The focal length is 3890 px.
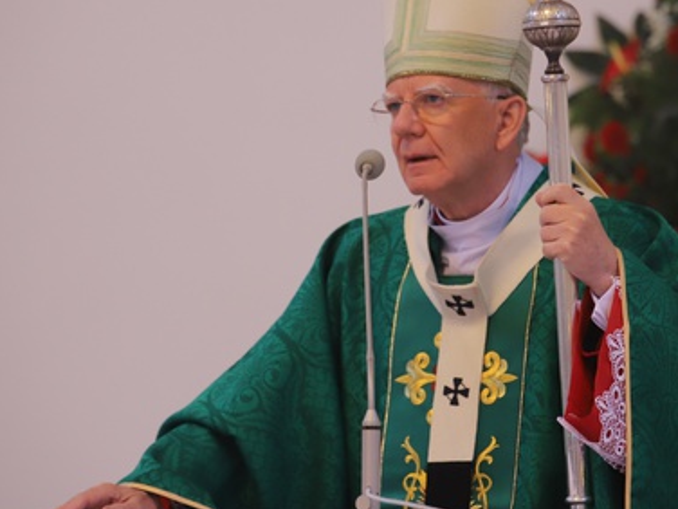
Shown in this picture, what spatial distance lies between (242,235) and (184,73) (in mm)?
651

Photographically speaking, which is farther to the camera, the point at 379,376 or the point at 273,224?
the point at 273,224

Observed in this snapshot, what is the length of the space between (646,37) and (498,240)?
5129 mm

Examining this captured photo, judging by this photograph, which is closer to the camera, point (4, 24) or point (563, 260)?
point (563, 260)

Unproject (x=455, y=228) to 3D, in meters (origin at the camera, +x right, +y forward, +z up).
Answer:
(0.23, 7.84, 0.05)

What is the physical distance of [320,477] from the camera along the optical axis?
7432 mm

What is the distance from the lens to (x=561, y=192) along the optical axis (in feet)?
20.3

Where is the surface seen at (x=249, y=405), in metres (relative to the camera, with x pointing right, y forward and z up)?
(-0.17, 7.20, -0.28)

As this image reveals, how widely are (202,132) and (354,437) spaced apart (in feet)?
22.4

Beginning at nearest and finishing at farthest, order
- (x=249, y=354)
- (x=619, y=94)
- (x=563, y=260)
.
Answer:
1. (x=563, y=260)
2. (x=249, y=354)
3. (x=619, y=94)

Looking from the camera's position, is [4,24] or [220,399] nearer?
[220,399]

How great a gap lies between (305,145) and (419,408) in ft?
21.5

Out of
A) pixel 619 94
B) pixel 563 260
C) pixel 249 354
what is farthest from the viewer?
pixel 619 94

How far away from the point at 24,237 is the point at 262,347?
282 inches

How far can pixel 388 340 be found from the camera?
783cm

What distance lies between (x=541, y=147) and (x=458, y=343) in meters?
5.81

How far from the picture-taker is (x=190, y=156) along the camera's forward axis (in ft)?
46.9

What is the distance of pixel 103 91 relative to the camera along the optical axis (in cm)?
1444

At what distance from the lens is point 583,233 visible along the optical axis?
6185 mm

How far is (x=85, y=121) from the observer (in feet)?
47.5

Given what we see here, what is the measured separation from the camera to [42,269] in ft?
47.8

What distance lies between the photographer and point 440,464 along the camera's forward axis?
24.1 ft

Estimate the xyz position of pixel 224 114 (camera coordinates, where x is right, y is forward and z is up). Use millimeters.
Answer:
(-419, 14247, 512)
